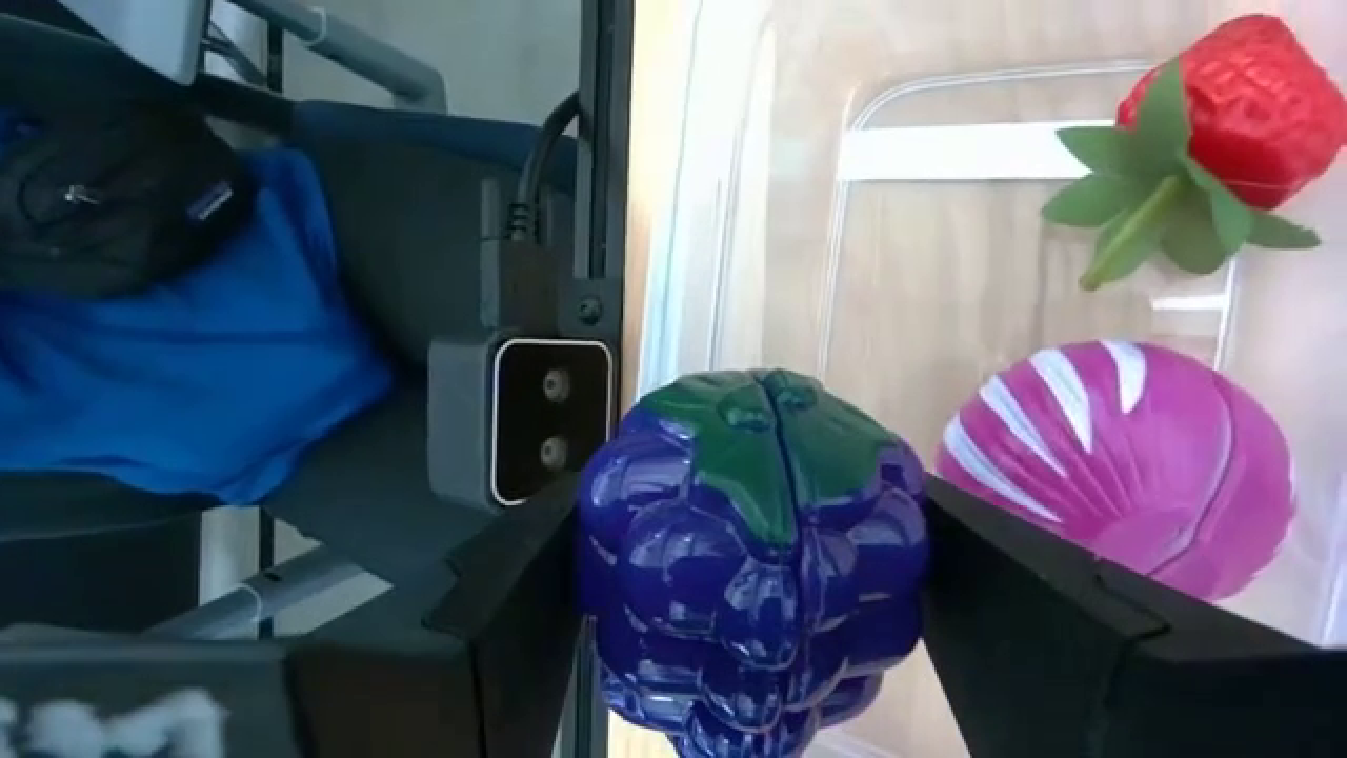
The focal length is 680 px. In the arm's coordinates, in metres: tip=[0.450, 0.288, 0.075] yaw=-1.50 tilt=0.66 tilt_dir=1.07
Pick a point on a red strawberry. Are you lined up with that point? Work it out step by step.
Red strawberry: at (1265, 97)
Where the gripper would land, going straight down: (743, 498)
Gap right in the image ≈ 0.069 m
Gap up in the image ≈ 0.064 m
Image right, in the arm's axes = (cos(yaw), sin(yaw)) = (cos(-1.50), sin(-1.50)) = (0.071, -0.997)
Image up, in the arm's axes = (-sin(yaw), cos(yaw)) = (0.997, 0.071)
Move = gap right * image right + gap up * image up = 0.069 * (0.071, -0.997) + 0.064 * (0.997, 0.071) = (0.069, -0.064) m
Target = tip + move = (0.450, 0.288) + (0.069, -0.064) = (0.519, 0.224) m
Distance to move = sqrt(0.069^2 + (-0.064)^2) = 0.094 m
Lined up (within 0.02 m)? 0.094 >= 0.02, so no
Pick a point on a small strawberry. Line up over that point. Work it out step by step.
Small strawberry: at (1228, 135)
Where the gripper would land, going straight down: (743, 498)
Gap right in the image ≈ 0.064 m
Gap up in the image ≈ 0.059 m
Image right, in the arm's axes = (cos(yaw), sin(yaw)) = (cos(-1.50), sin(-1.50)) = (0.071, -0.997)
Image up, in the arm's axes = (-sin(yaw), cos(yaw)) = (0.997, 0.071)
Move = gap right * image right + gap up * image up = 0.064 * (0.071, -0.997) + 0.059 * (0.997, 0.071) = (0.063, -0.060) m
Target = tip + move = (0.450, 0.288) + (0.063, -0.060) = (0.513, 0.228) m
Distance to move = sqrt(0.063^2 + (-0.060)^2) = 0.087 m
Lined up before moving (within 0.02 m)? 0.087 >= 0.02, so no
